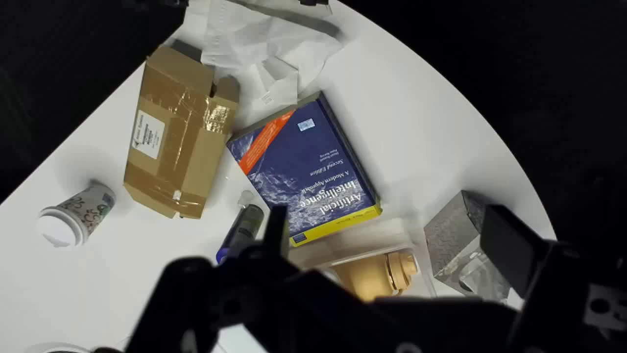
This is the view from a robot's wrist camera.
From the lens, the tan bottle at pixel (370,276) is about 27.2in away.
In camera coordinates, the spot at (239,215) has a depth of 27.2in.
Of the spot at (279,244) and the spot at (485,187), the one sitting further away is the spot at (485,187).
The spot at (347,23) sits 21.8in from the camera.
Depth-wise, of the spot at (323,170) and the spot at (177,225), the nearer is the spot at (323,170).
